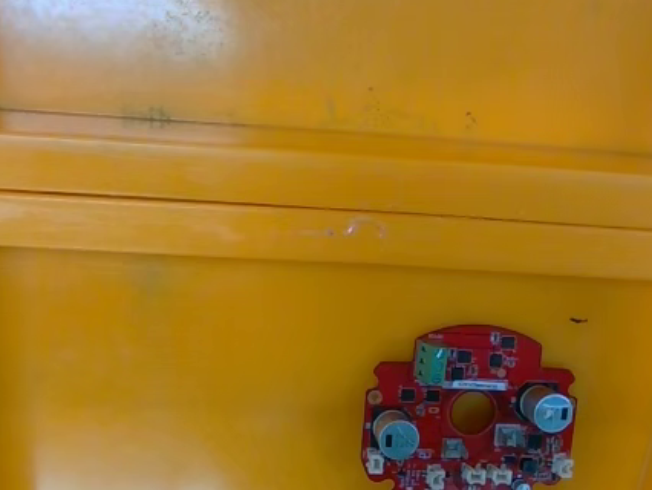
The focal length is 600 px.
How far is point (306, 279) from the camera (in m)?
0.24
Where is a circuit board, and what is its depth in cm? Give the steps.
Position in the image: (467, 427)
Endpoints: (364, 423), (573, 434)
Size in the image = sqrt((573 - 364)^2 + (434 - 423)^2) = 209 px
True size ≈ 9.0 cm
Distance from the camera = focal length * true size / size in the image = 600 * 9.0 / 209 = 25.8 cm
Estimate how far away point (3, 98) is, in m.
0.21
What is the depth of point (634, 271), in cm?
17.7
